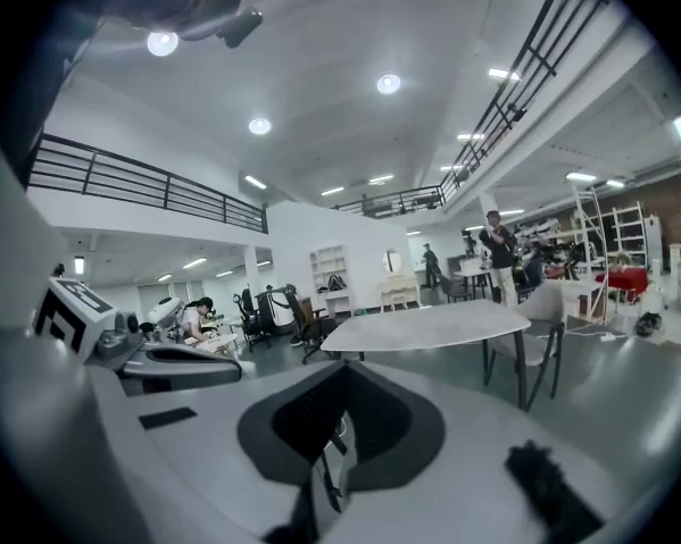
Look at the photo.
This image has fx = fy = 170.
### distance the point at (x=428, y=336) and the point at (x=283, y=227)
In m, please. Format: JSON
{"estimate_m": 4.609}

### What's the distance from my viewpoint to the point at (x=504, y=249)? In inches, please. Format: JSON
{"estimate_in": 73.5}

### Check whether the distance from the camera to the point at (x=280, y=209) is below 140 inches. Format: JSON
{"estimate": false}

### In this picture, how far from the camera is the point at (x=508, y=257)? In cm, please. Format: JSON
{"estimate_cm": 183.2}

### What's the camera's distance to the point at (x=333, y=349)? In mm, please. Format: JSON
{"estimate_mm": 899}

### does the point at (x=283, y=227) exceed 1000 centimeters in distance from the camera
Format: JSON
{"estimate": false}

